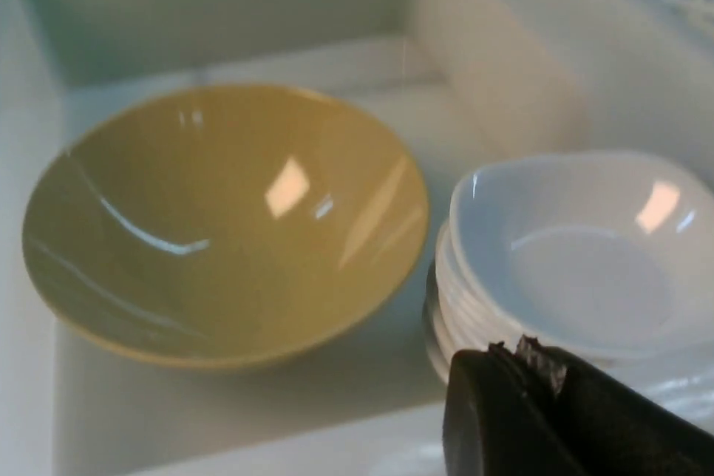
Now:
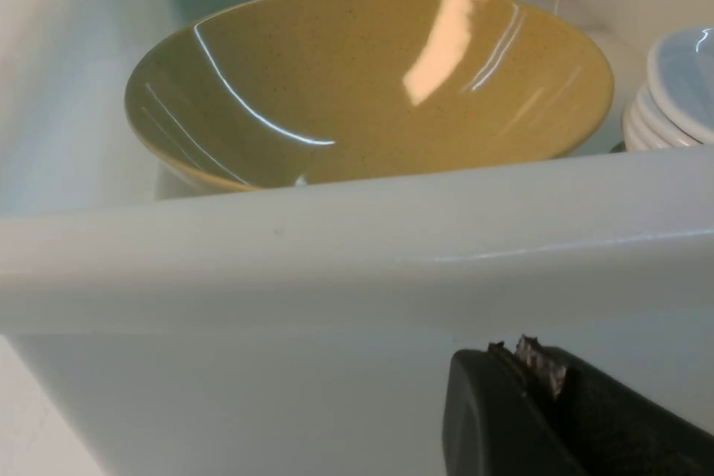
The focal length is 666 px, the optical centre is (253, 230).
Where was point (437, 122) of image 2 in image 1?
[296, 226]
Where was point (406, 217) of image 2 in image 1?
out of view
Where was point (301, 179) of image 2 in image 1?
[182, 285]
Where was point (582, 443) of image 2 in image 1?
on the gripper
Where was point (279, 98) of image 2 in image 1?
[158, 209]
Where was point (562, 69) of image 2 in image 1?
[389, 198]
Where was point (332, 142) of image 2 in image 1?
[208, 245]
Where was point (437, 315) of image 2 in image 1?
out of view
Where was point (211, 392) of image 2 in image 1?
out of view
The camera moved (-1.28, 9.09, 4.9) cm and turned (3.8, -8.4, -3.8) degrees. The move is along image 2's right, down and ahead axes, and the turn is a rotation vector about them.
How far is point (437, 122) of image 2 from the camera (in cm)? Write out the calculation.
Match in image 1: (296, 226)
Lens distortion: small
Corrected for the turn = (296, 226) rotated by (-3.8, 8.4, 3.8) degrees = (395, 277)
Disparity in y = 277 − 122 = 155 px
Pixels from centre = 277 − 230 = 47 px
Depth = (focal length × move down − pixels from centre × move ahead) / disparity = (666 × 9.09 − 47 × 4.9) / 155 = (6053.94 − 230.3) / 155 = 5823.64 / 155 = 37.6 cm
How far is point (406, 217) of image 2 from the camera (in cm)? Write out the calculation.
Match in image 1: out of view, so can't triangulate
Depth ≈ 12.8 cm
